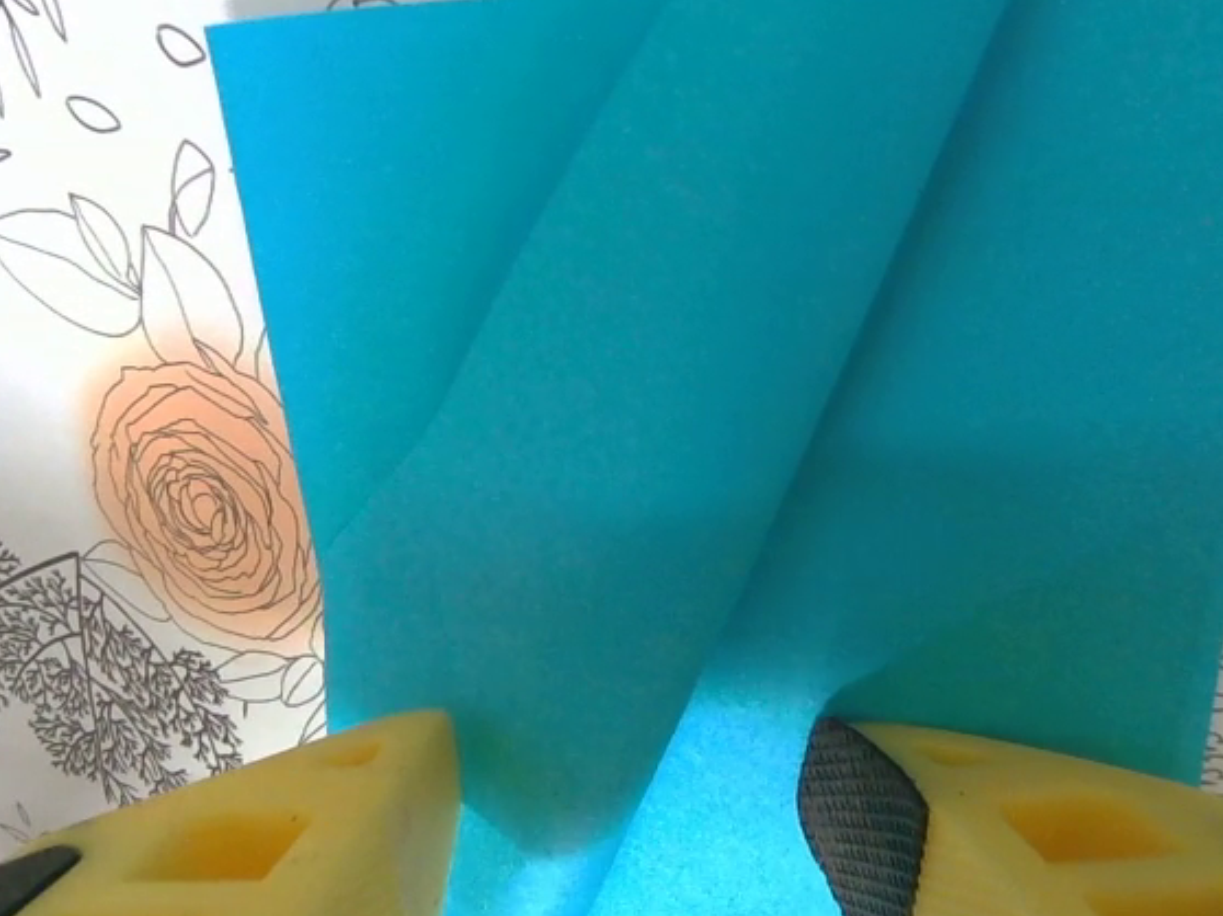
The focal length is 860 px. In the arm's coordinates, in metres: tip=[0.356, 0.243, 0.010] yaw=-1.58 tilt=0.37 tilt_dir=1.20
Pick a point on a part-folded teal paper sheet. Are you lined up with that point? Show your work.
Part-folded teal paper sheet: pixel (759, 318)
Where the gripper would land: (657, 744)
Error right in the picture ~ 0.012 m
Error up in the picture ~ 0.048 m
Picture right, in the arm's axes = (cos(yaw), sin(yaw)) = (cos(-1.58), sin(-1.58)) = (-0.009, -1.000)
Picture up, in the arm's axes = (-sin(yaw), cos(yaw)) = (1.000, -0.009)
Move = error right * picture right + error up * picture up = 0.012 * (-0.009, -1.000) + 0.048 * (1.000, -0.009) = (0.048, -0.012) m
Target = tip + move = (0.356, 0.243) + (0.048, -0.012) = (0.404, 0.231) m
Distance to move = sqrt(0.048**2 + (-0.012)**2) = 0.049 m
Lined up (within 0.02 m)? 0.049 >= 0.02, so no
